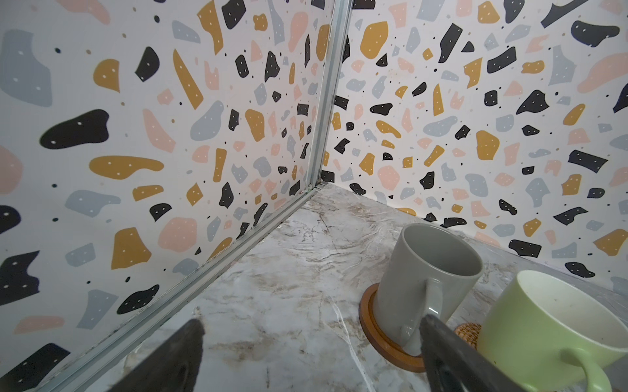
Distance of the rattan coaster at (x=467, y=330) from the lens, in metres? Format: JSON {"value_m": 0.296}
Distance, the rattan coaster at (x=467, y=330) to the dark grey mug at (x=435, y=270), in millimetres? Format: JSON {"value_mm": 168}
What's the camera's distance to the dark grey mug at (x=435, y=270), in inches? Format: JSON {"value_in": 8.0}
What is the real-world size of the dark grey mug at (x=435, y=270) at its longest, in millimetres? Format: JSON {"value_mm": 135}
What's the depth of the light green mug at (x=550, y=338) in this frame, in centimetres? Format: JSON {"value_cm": 19.4}
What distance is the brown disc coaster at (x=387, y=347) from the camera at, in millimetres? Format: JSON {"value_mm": 252}
